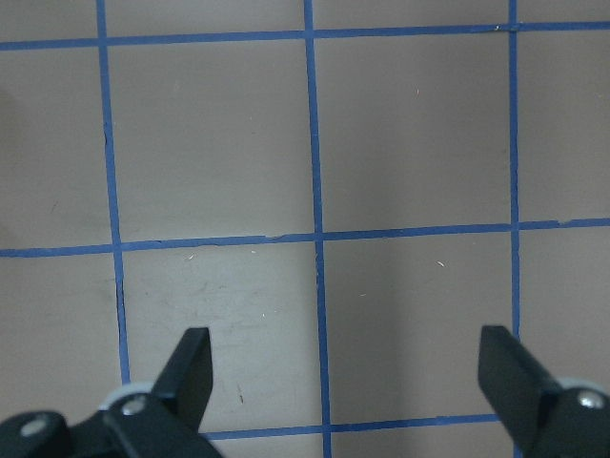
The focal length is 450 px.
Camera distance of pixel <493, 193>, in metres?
approx. 0.541 metres
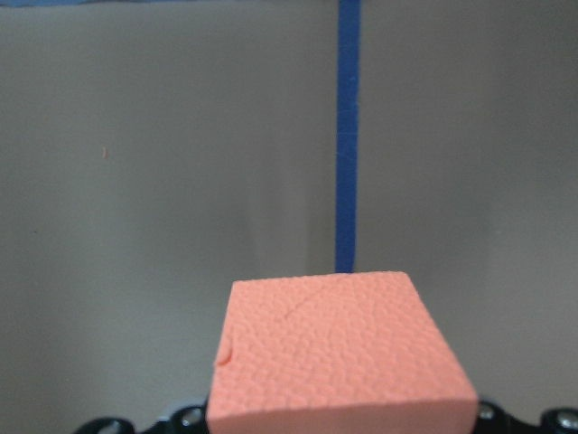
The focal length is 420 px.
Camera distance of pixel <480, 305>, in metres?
approx. 0.211 metres
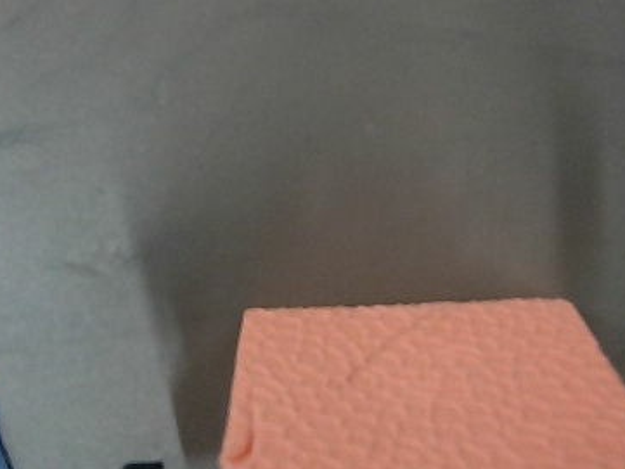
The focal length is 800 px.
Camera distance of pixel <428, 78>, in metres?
approx. 0.133 metres
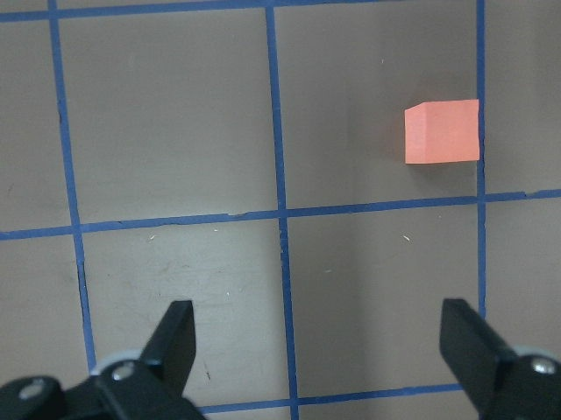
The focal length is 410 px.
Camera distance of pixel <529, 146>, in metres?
approx. 0.490 metres
